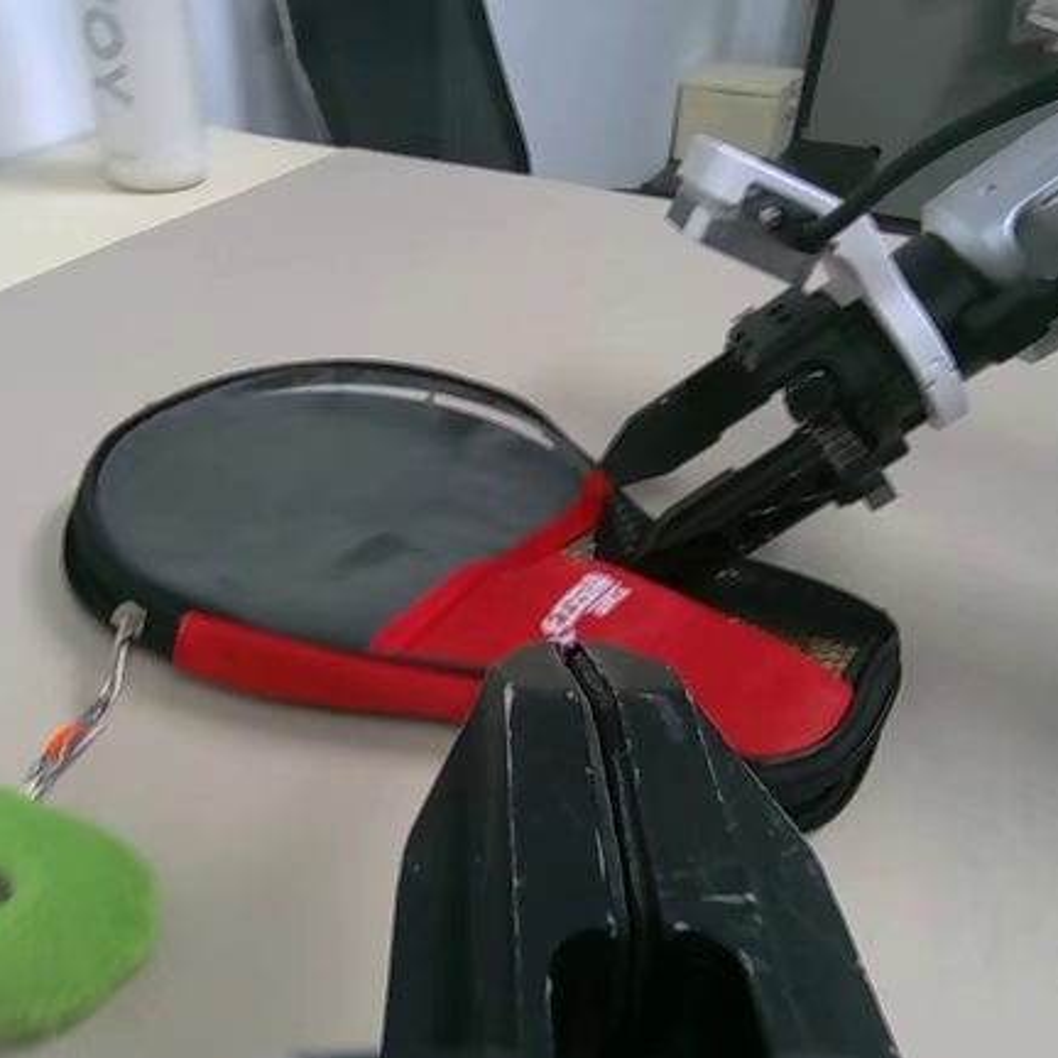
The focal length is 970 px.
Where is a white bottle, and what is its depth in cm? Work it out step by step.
Pixel: (135, 37)
Edges: (93, 100), (198, 85)
Size in the image = sqrt((198 - 93)^2 + (100 - 85)^2) = 106 px
Actual size ≈ 7.8 cm
Depth = focal length * actual size / size in the image = 970 * 7.8 / 106 = 71.4 cm
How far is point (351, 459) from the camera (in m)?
0.38
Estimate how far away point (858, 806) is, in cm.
26.6
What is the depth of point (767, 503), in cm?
30.2
